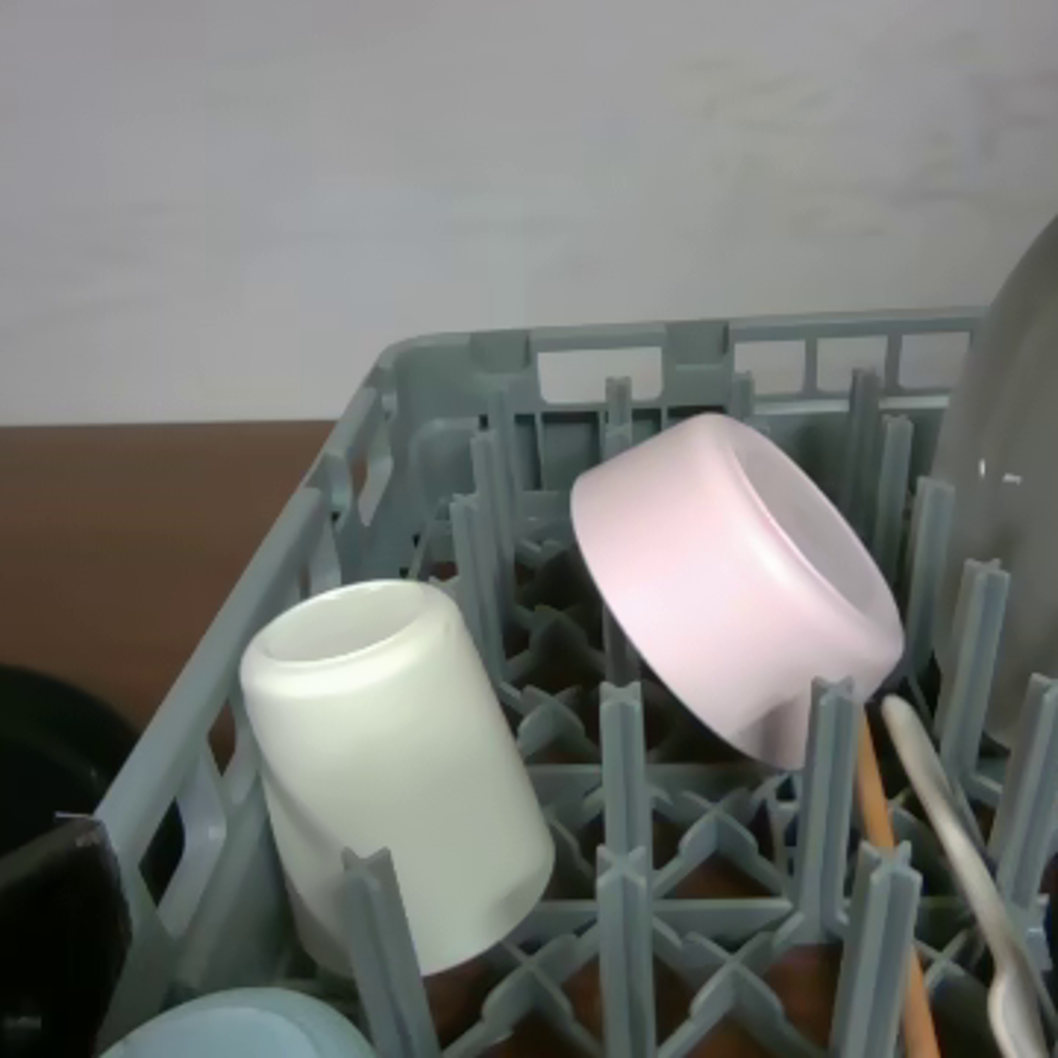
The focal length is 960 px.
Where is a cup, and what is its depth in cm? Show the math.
Position in the image: (395, 774)
Endpoints: (349, 585), (444, 967)
Size in pixels = √((444 − 349)² + (967 − 585)²) = 394 px
Physical size ≈ 10.1 cm
Distance = focal length × physical size / size in pixels = 960 × 10.1 / 394 = 24.6 cm
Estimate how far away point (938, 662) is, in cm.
34.9
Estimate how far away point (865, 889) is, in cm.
18.6
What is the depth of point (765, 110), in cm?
52.7
